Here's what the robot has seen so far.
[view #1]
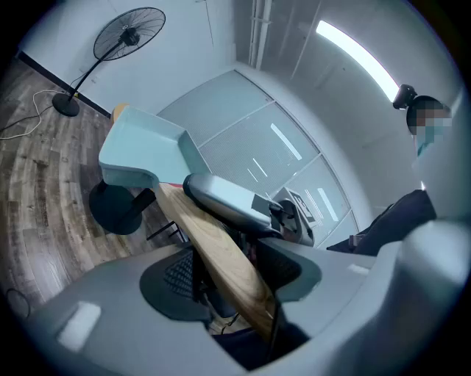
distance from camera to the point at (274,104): 5 ft.
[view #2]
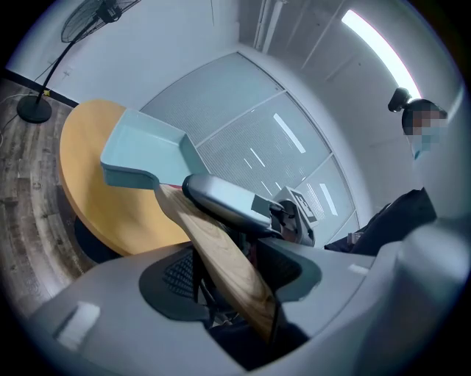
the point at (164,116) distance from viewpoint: 4 ft.
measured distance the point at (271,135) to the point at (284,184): 2 ft.
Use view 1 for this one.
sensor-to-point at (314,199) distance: 4 ft.
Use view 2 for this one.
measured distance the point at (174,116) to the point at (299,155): 5 ft.
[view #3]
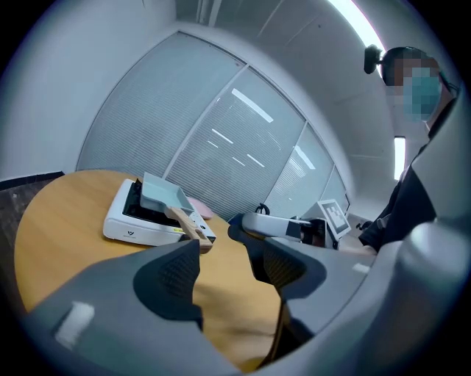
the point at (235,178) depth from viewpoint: 4 ft.
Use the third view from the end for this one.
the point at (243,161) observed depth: 5 ft.
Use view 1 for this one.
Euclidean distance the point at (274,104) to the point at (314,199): 5 ft.
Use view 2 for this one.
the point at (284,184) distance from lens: 4 ft.
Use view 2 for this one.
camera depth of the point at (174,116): 4 ft.
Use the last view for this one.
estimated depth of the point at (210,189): 4 ft.
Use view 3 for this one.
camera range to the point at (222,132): 3 ft.
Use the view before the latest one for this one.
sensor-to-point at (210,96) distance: 4 ft.
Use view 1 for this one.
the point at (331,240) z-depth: 4 ft.
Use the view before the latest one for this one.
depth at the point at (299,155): 4 ft.
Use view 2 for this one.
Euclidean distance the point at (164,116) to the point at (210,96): 2 ft.
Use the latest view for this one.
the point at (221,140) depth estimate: 3 ft.
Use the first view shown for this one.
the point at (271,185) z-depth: 5 ft.
